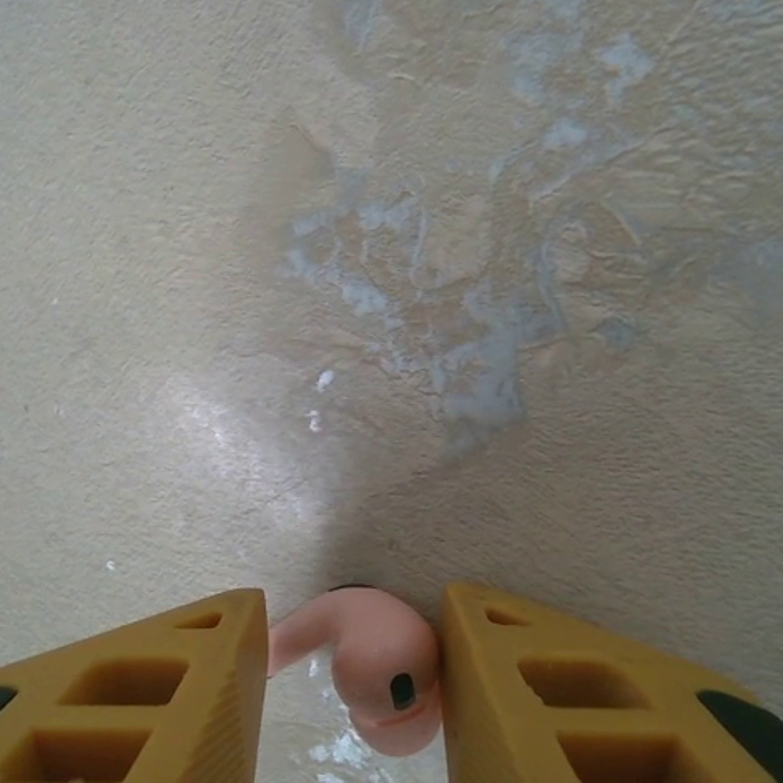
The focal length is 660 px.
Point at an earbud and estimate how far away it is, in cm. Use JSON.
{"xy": [384, 645], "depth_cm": 8.7}
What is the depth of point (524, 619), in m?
0.080
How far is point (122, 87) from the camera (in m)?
0.103
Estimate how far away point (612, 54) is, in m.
0.078
